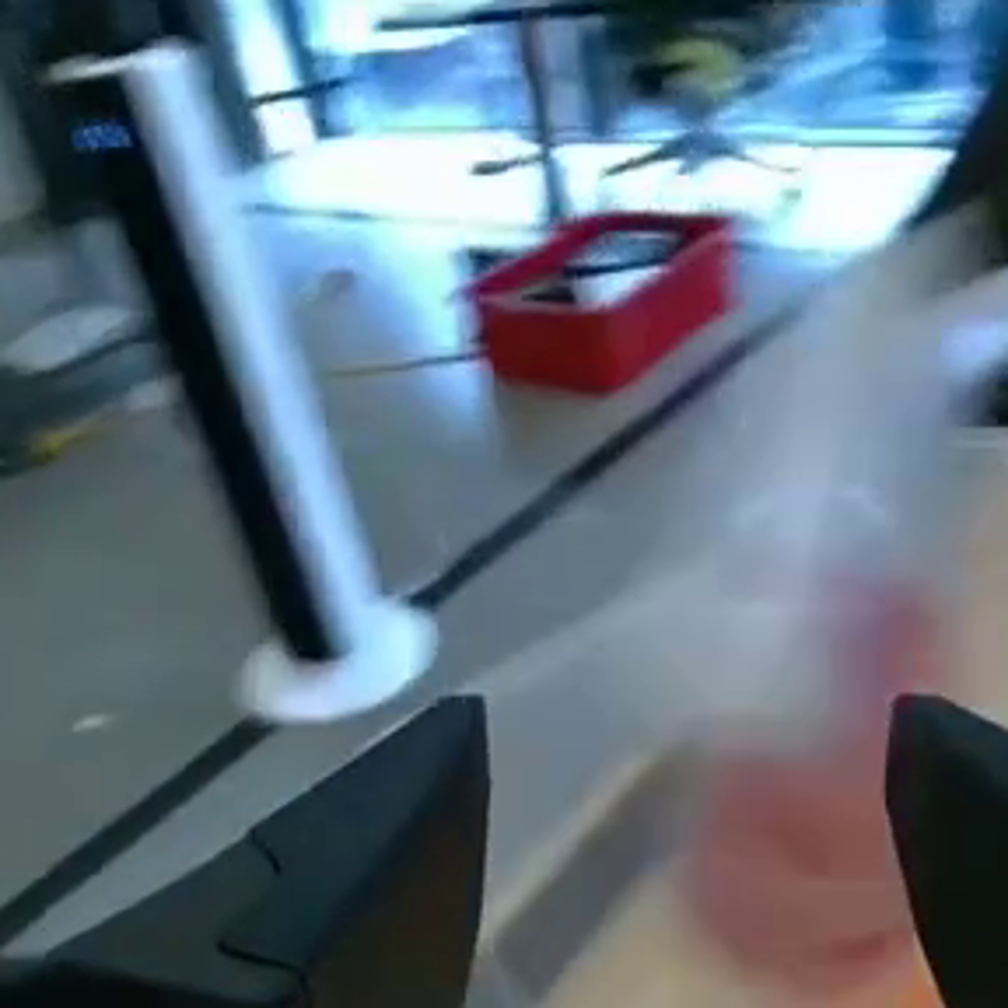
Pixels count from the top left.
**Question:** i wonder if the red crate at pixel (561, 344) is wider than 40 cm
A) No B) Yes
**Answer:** B

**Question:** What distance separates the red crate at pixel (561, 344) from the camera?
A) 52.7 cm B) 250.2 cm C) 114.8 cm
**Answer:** B

